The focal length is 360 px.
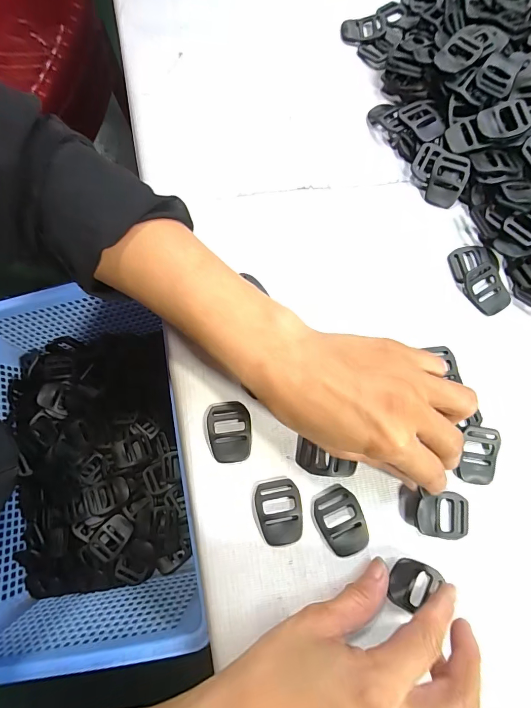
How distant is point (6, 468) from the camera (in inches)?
10.82

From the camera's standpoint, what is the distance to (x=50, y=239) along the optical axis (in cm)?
19.8

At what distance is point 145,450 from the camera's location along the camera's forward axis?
359mm

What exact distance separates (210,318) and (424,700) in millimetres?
212

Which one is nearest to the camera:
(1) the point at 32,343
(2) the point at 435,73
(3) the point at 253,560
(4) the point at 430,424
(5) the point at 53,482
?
(4) the point at 430,424

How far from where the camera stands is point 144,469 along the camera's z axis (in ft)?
1.175

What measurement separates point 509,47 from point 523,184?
12.4 centimetres

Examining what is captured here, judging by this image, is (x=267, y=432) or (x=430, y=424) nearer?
(x=430, y=424)

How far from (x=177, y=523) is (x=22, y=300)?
259 millimetres

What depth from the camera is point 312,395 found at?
181mm

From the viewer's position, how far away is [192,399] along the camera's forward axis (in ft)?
0.808

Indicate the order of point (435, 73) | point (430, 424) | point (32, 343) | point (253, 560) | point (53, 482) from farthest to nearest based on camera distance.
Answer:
1. point (32, 343)
2. point (53, 482)
3. point (435, 73)
4. point (253, 560)
5. point (430, 424)

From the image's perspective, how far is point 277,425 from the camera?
0.245m

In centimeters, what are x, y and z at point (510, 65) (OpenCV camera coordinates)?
(20.3, -23.9, 29.5)

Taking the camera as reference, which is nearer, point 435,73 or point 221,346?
point 221,346

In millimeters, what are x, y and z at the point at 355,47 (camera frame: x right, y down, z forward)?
(83, -284, 331)

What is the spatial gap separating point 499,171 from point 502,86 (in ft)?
0.251

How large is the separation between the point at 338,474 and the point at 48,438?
0.298 metres

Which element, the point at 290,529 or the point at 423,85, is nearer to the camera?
the point at 290,529

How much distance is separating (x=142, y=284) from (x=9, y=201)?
0.262 ft

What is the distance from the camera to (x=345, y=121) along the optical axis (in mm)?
315

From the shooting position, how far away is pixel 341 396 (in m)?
0.178

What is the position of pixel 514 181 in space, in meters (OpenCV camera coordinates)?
(0.198, -0.138, 0.285)
